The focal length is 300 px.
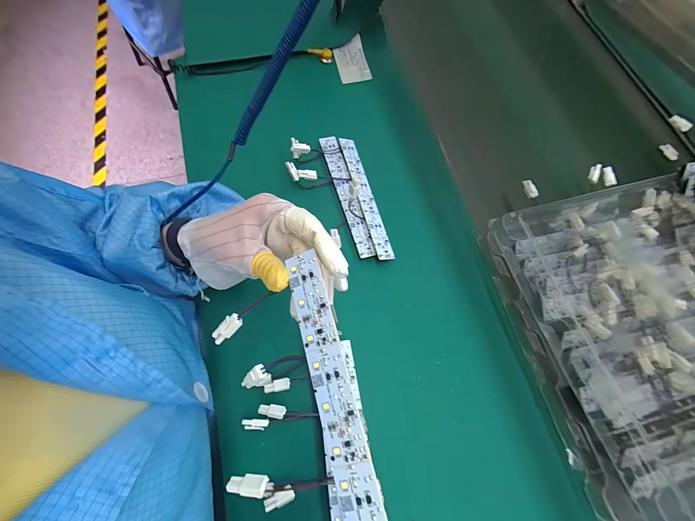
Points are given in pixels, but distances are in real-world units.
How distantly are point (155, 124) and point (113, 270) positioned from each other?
4.815 ft

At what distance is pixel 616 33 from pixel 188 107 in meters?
0.85

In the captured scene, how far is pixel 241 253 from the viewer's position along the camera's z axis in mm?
215

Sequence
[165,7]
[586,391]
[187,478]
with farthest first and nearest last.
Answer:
[165,7] > [586,391] > [187,478]

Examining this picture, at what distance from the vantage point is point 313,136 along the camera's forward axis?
21.76 inches

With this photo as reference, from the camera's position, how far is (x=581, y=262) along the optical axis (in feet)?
1.21

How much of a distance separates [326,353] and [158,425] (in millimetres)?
133

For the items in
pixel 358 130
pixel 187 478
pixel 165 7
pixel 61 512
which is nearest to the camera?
pixel 61 512

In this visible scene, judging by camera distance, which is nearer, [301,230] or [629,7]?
[301,230]

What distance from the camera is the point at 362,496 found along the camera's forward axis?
160 millimetres

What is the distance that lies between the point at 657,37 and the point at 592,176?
445 millimetres

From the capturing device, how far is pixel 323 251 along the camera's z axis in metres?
0.20

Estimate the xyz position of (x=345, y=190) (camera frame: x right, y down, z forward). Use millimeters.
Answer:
(-3, -96, 408)

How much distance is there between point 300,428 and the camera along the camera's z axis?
310 mm

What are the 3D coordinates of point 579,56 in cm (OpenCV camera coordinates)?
(51.2, -45.0, 66.0)

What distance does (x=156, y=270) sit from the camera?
10.50 inches

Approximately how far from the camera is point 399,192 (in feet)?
1.84

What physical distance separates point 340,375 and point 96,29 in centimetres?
230.9

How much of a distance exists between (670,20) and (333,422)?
89.4 centimetres

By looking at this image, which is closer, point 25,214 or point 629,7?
point 25,214

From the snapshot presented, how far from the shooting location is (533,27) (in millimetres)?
681

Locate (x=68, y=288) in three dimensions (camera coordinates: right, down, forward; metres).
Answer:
(-0.191, 0.019, 0.204)

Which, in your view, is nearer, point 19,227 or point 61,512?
point 61,512
